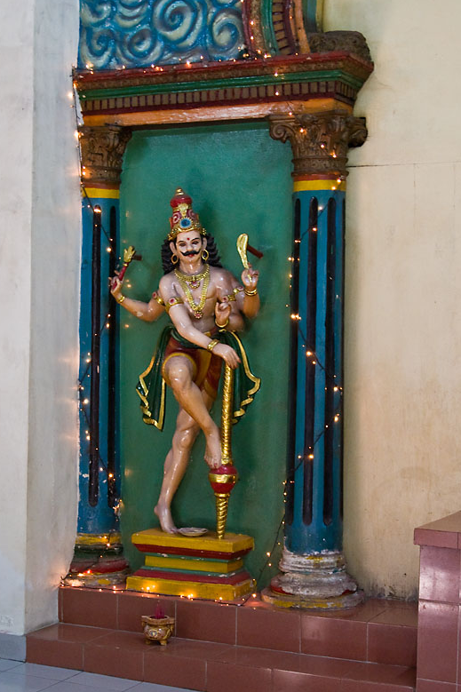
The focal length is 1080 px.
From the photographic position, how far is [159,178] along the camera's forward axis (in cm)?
628

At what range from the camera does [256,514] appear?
6.01 m

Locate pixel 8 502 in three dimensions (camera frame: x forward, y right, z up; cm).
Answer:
(579, -119, -84)

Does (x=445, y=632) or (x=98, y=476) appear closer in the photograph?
(x=445, y=632)

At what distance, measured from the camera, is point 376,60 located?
576 cm

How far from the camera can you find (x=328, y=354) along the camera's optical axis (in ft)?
18.7

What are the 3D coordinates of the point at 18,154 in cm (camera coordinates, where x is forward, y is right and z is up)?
(583, -114, 103)

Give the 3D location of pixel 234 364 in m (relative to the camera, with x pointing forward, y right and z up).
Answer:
(5.69, 0.02, -0.10)

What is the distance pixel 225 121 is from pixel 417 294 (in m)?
1.45

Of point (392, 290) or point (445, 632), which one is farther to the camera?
point (392, 290)

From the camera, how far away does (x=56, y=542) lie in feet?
19.8

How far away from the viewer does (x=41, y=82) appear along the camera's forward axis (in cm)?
588

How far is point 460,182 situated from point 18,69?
243 centimetres

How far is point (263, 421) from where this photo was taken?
19.7 feet

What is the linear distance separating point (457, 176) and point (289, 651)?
255cm

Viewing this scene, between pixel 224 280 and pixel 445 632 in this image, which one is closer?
pixel 445 632

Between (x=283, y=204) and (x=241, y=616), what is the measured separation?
2.22 m

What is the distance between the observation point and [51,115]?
5979 millimetres

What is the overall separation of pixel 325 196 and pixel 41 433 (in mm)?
1988

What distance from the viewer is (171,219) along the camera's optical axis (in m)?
5.86

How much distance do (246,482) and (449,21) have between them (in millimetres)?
2686
